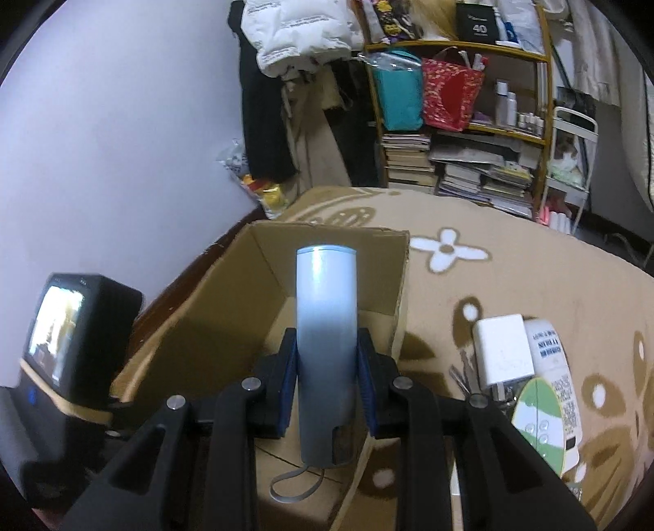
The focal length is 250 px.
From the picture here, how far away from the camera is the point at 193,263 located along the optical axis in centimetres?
107.3

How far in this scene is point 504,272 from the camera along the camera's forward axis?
25.5cm

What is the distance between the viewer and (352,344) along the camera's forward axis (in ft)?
0.345

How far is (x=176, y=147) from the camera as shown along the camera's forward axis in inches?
32.02

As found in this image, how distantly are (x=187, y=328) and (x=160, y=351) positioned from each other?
0.097 feet

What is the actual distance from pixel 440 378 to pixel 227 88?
49.15 inches

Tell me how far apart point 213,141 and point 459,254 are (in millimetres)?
1073

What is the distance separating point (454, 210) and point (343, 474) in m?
0.395

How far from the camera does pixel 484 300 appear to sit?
23.6cm

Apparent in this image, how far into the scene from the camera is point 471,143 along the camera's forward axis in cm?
80.0

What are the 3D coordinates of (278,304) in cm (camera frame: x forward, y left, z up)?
(27.7, 5.4, -3.7)

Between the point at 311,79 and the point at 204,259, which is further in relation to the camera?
the point at 204,259

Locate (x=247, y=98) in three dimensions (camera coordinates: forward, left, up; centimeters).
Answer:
(76.9, 30.4, 66.5)

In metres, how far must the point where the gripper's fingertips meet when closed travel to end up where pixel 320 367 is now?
0.030

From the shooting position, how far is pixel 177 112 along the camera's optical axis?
2.443 feet

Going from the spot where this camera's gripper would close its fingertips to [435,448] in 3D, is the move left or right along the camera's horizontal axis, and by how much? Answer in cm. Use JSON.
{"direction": "right", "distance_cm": 2.5}

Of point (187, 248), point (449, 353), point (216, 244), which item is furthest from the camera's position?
point (216, 244)

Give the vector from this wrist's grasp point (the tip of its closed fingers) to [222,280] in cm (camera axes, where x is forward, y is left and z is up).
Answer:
(7.1, 8.9, 2.9)

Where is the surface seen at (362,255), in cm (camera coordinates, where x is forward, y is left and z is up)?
(20.0, -2.8, 1.2)

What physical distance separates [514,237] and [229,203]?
1.153 metres

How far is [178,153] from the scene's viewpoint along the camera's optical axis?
0.831 metres

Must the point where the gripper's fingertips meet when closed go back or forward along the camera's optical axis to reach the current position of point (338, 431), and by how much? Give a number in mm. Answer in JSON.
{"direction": "back", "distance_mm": 37}

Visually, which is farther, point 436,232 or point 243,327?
point 436,232

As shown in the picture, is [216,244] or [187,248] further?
[216,244]

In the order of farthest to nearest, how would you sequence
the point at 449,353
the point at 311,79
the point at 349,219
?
the point at 311,79 > the point at 349,219 > the point at 449,353

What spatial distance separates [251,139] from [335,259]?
0.970m

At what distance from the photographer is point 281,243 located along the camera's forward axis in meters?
0.225
